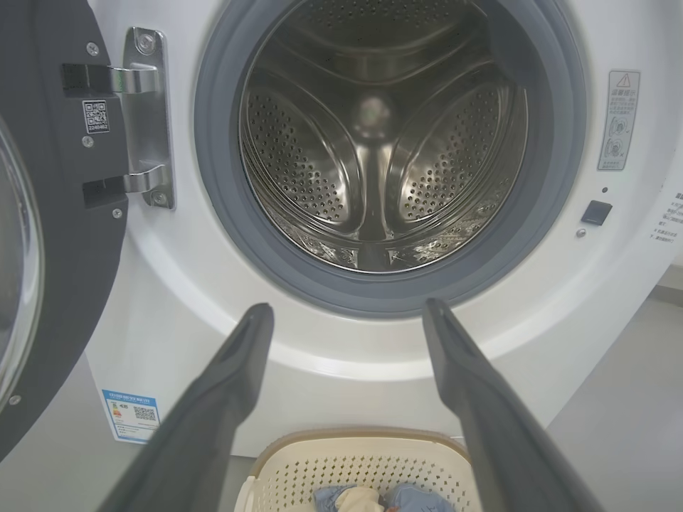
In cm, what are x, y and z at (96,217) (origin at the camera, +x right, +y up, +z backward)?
(-17.8, 2.8, -26.0)

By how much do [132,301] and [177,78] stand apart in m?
0.218

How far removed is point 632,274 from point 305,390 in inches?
14.77

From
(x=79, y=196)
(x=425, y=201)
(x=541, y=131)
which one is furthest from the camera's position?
(x=425, y=201)

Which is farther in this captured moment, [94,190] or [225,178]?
[225,178]

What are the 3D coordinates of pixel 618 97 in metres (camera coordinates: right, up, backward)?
(0.226, 0.130, -0.276)

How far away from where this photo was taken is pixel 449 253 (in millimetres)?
386

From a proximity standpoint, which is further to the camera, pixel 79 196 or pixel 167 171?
pixel 167 171

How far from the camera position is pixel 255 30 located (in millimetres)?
264

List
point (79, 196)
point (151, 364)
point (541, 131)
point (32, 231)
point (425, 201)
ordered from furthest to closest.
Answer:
point (425, 201), point (151, 364), point (541, 131), point (79, 196), point (32, 231)

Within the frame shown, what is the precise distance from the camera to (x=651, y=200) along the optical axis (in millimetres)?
300

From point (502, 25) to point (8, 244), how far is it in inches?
13.64

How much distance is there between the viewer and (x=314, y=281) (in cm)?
37.6

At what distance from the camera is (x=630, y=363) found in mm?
893

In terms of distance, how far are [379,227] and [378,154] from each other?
142 mm

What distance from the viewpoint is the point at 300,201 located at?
0.657m

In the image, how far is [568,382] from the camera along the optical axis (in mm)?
406

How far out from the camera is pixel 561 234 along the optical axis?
33.6cm

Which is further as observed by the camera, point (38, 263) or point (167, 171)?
point (167, 171)

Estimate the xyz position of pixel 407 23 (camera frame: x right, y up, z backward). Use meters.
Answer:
(0.100, 0.351, -0.536)

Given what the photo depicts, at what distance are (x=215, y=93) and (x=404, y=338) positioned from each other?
1.009 feet

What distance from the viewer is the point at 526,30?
257 mm

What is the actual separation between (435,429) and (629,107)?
413 millimetres
